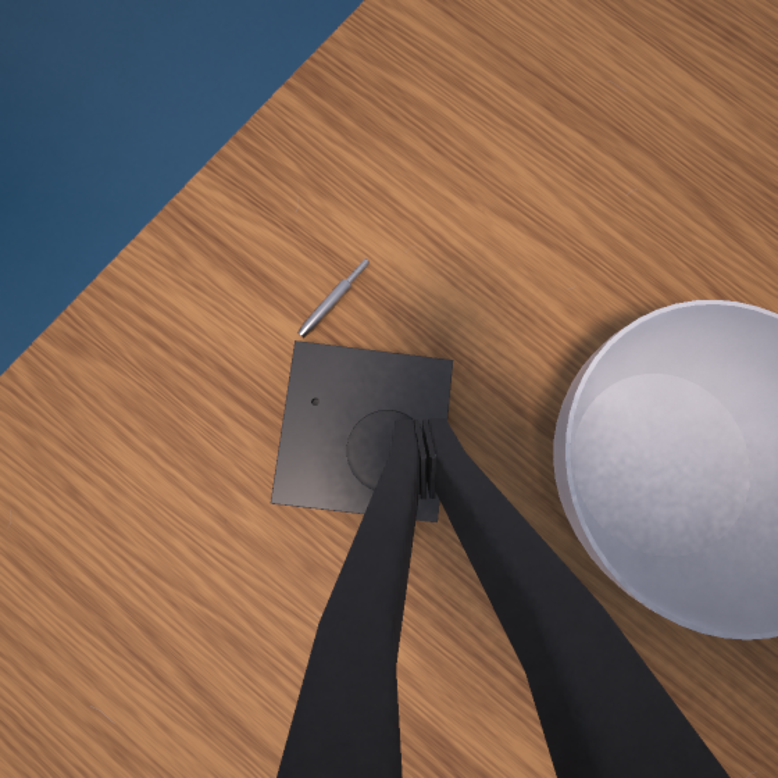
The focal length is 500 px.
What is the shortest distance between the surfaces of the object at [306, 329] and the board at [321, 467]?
0.005 m
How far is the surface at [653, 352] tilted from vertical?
36 degrees
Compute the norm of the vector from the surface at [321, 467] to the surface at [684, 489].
0.195 m
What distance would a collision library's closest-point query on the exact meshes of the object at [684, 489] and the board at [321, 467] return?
0.053 m
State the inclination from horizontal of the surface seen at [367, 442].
0 degrees
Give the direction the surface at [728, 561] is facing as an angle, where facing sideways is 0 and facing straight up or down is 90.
39 degrees
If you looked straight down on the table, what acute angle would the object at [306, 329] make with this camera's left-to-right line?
50 degrees
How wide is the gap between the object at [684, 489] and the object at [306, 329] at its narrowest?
0.129 m
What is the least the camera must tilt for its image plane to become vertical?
81 degrees
